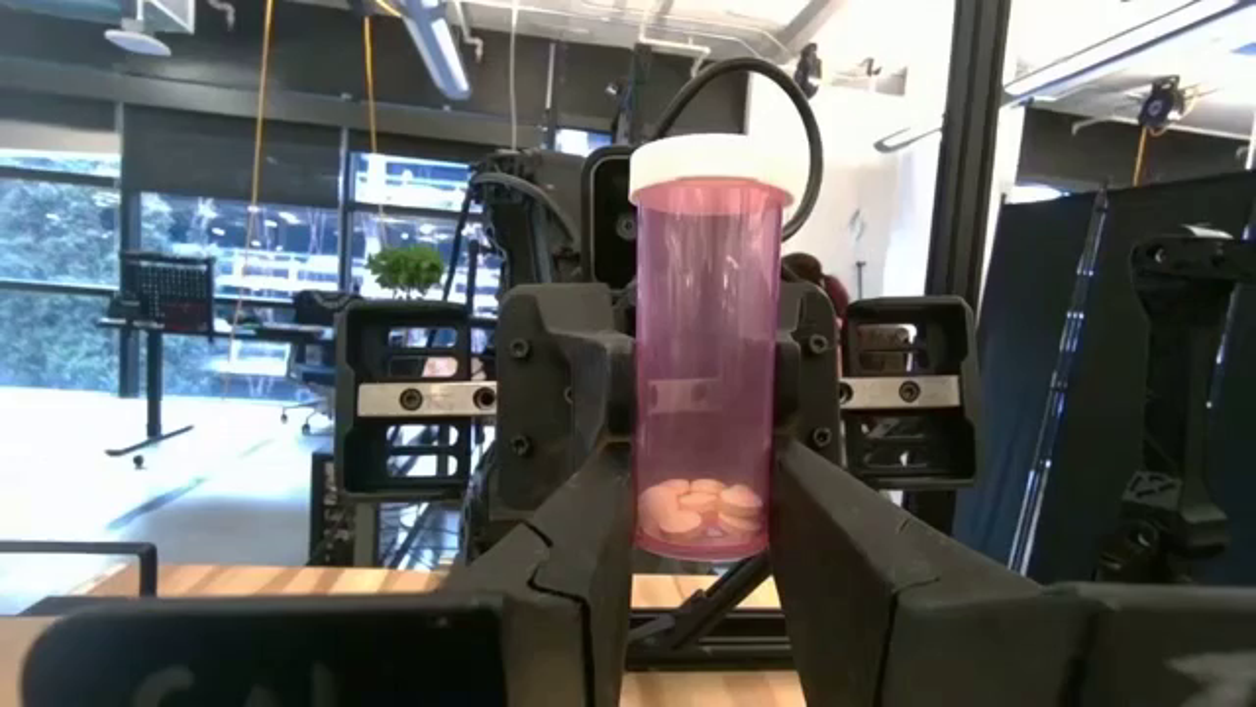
| the pink medicine bottle camera range | 92 mm. |
| the pink medicine bottle aperture needed | 21 mm. |
| the pink medicine bottle estimated length | 62 mm. |
